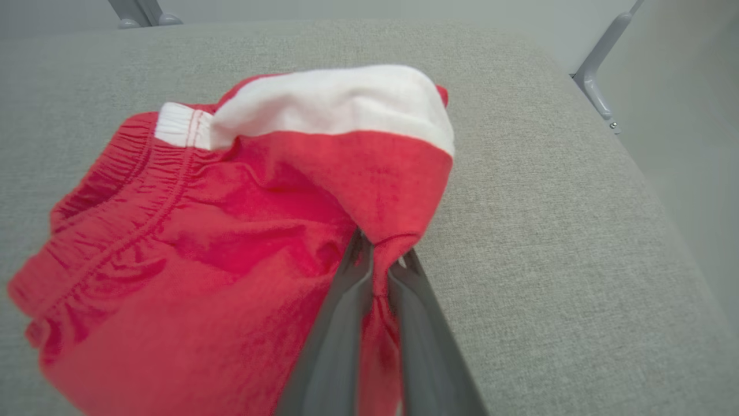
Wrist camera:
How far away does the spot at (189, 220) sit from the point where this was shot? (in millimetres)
126
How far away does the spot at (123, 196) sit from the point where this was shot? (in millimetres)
127
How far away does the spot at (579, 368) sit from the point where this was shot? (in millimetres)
139
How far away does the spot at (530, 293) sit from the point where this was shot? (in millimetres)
155
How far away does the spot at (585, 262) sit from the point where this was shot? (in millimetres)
166
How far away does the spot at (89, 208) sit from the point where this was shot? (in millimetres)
125
